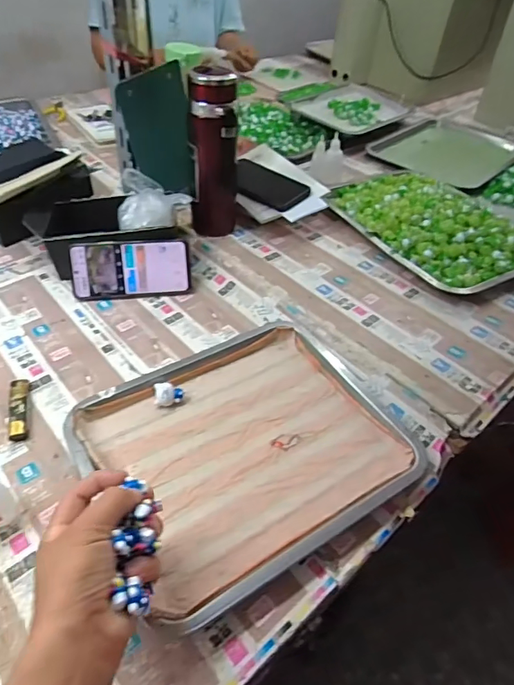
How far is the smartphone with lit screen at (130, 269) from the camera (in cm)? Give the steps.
Edges: (71, 272), (190, 266)
Real size ≈ 17.1 cm
Size in the image = √((190 - 71)² + (272 - 266)²) = 119 px
Focal length ≈ 460 px
Depth = focal length · real size / size in the image = 460 · 17.1 / 119 = 66.1 cm
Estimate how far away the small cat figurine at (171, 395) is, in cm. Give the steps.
Edges: (153, 395), (185, 395)
Real size ≈ 3.6 cm
Size in the image = 185 - 153 = 32 px
Depth = focal length · real size / size in the image = 460 · 3.6 / 32 = 51.8 cm
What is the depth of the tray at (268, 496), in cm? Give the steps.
Edges: (152, 601), (428, 461)
Real size ≈ 33.4 cm
Size in the image = √((428 - 152)² + (601 - 461)²) = 309 px
Depth = focal length · real size / size in the image = 460 · 33.4 / 309 = 49.7 cm
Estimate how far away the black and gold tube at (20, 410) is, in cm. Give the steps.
Edges: (19, 379), (18, 442)
Real size ≈ 7.1 cm
Size in the image = √((19 - 18)² + (442 - 379)²) = 63 px
Depth = focal length · real size / size in the image = 460 · 7.1 / 63 = 51.8 cm
